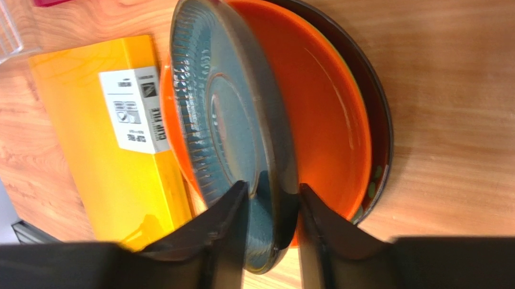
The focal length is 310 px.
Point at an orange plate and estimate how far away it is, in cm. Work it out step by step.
Location: (318, 87)
Opposite edges: (276, 5), (358, 206)
Span in the image = √((358 − 276)² + (206 − 5)²) = 217 px
True span ≈ 10.4 cm
Depth = focal length × true span ÷ span in the image = 310 × 10.4 ÷ 217 = 14.9 cm
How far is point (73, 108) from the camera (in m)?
0.334
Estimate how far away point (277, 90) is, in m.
0.113
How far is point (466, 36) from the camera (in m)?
0.134
